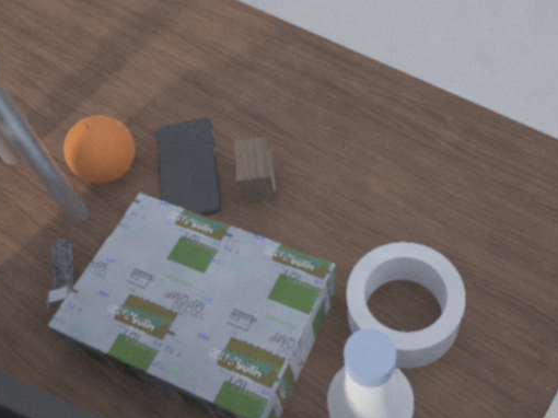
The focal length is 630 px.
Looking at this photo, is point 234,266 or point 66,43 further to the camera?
point 66,43

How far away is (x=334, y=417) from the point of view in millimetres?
436

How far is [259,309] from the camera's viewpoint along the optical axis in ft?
1.892

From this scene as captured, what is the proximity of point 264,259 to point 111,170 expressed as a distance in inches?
8.94

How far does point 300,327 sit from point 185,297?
0.113m

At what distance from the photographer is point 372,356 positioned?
1.198 ft

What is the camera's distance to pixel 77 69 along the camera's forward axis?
0.870 m

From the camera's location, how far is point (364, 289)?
597mm

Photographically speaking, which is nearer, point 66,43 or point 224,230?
point 224,230

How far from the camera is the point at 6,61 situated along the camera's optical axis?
0.896 meters

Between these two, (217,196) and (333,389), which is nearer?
(333,389)

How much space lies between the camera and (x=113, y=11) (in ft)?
3.051

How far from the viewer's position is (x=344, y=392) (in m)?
0.415

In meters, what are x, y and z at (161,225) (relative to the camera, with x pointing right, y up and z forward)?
(-0.118, -0.017, 0.639)

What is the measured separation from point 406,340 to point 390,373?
19.8 cm

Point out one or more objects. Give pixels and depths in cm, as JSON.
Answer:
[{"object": "bolt", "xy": [60, 275], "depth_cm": 66.6}, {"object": "phone", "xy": [188, 166], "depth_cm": 74.4}, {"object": "box", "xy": [200, 312], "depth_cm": 58.2}]

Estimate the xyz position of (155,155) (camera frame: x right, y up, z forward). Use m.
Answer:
(-0.149, 0.064, 0.769)

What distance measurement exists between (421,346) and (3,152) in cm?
53.9
